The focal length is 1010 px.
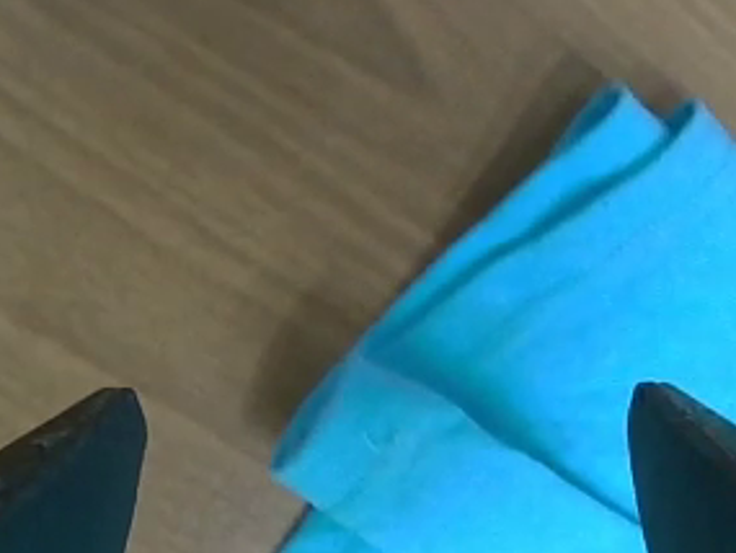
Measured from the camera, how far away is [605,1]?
0.201 meters

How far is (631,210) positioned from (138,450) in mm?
110

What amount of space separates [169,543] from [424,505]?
0.051 meters

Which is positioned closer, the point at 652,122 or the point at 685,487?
the point at 685,487

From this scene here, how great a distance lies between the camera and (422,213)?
19.8cm

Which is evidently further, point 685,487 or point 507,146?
point 507,146

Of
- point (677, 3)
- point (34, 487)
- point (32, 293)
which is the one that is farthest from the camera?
point (677, 3)

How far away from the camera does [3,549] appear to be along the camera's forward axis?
98mm

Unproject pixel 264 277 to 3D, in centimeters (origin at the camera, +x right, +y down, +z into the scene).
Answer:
(-2.0, 0.0, 19.3)

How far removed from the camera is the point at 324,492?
0.199 metres

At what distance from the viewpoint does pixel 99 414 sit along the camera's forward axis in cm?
13.1

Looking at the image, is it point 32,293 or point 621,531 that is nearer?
point 32,293

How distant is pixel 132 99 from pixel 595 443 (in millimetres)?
116

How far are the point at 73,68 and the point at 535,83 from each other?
88 mm

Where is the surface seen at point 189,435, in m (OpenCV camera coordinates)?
(-0.034, 0.030, 0.195)

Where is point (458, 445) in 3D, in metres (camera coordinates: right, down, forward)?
(0.018, 0.034, 0.204)

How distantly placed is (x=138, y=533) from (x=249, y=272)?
0.055 meters

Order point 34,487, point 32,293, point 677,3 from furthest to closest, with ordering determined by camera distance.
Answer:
point 677,3 > point 32,293 > point 34,487

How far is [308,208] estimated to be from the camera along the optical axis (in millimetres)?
193

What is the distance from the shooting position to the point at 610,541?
215mm

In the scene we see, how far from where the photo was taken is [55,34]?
0.179 m

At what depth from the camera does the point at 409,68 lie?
0.194 meters

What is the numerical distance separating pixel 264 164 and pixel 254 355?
37 millimetres
